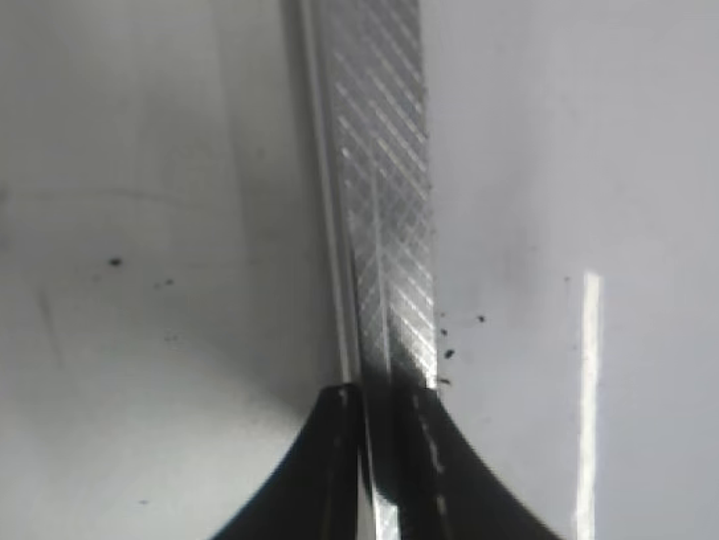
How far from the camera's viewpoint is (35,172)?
0.100 m

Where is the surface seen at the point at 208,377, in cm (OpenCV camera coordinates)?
(-2.7, 1.9, 11.7)

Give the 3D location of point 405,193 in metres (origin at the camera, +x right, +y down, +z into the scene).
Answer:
(0.008, -0.012, 0.105)

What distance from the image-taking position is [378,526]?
0.118 meters

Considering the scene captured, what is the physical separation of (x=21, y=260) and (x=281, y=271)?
41 millimetres

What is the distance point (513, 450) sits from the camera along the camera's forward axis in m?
0.134

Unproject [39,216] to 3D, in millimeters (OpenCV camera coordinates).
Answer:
(-50, -8, 102)

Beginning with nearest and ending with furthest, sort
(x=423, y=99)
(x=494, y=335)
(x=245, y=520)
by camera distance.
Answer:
1. (x=245, y=520)
2. (x=423, y=99)
3. (x=494, y=335)

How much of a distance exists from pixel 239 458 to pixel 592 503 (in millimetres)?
78

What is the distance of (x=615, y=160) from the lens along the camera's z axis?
0.124 meters

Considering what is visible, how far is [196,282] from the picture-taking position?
0.112 metres

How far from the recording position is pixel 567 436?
0.136 metres

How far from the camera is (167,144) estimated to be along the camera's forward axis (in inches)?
4.11

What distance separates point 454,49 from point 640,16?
3.6 cm

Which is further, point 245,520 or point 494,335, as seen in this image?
point 494,335

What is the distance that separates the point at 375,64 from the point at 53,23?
4.8cm

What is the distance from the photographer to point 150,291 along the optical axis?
0.361ft

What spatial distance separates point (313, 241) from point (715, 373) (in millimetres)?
98

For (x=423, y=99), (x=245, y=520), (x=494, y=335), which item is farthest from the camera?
(x=494, y=335)

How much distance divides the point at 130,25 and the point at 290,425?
0.245 feet

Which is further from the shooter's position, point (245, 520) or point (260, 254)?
point (260, 254)

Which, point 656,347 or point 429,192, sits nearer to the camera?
point 429,192

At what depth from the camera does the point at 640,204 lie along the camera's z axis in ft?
0.423
